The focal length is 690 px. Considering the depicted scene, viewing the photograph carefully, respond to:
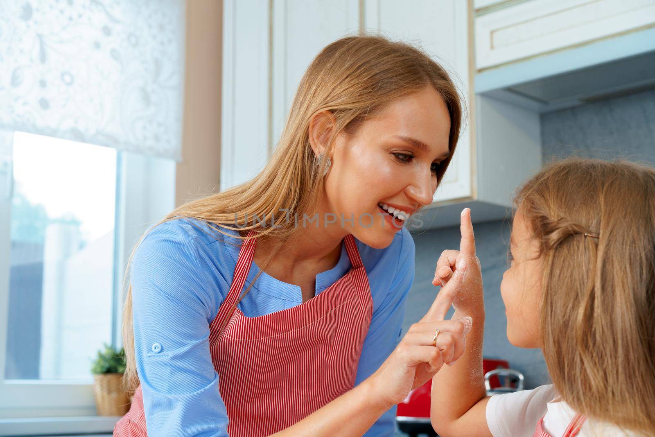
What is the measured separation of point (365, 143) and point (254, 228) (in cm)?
23

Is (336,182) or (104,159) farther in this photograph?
(104,159)

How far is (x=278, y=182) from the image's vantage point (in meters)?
1.15

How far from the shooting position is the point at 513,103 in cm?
200

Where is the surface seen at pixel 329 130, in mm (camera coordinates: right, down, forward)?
(4, -147, 1147)

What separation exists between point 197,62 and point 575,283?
2.06 meters

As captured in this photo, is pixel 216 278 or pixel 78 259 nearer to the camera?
pixel 216 278

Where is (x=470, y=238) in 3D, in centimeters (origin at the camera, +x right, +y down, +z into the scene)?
(21, 3, 100)

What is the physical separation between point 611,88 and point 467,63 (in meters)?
0.41

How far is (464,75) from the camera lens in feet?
6.18

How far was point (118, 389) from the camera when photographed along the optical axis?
211cm

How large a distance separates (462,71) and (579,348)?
123 centimetres

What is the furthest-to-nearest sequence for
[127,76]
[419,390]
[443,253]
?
[127,76]
[419,390]
[443,253]

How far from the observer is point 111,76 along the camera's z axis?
225cm

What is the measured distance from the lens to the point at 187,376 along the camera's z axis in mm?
964

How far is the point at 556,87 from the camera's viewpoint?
1.87m

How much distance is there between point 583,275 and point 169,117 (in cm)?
185

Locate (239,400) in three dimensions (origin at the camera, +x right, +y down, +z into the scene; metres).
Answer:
(-0.14, 0.30, 1.12)

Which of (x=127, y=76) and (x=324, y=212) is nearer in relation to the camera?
(x=324, y=212)

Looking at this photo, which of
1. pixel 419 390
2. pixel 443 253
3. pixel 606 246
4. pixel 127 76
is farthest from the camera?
pixel 127 76

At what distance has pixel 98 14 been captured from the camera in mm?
2250

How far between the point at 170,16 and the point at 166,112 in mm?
363

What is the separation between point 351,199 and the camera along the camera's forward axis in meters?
1.12
